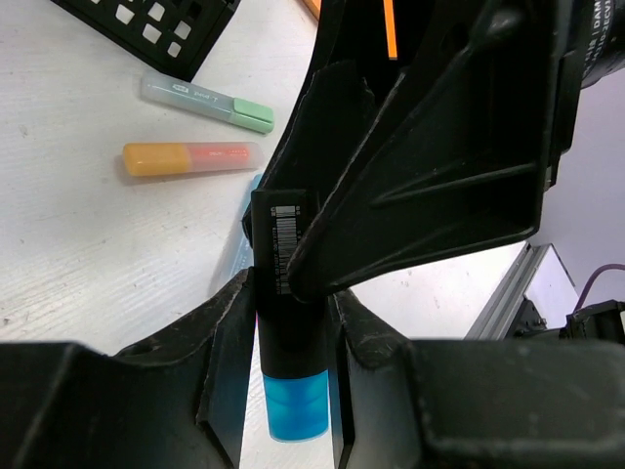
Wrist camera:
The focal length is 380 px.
Grasp planning: width of the marker located at (161, 88), in inches? Answer in a sentence.
It measures about 0.8 inches.
need width of the orange highlighter located at (144, 158)
Measure in inches. Tell me briefly.
The orange highlighter located at (144, 158): about 0.9 inches.
Need the marker located at (161, 88)'s length. Measure in inches. Tell me briefly.
Around 4.5 inches, longest side.
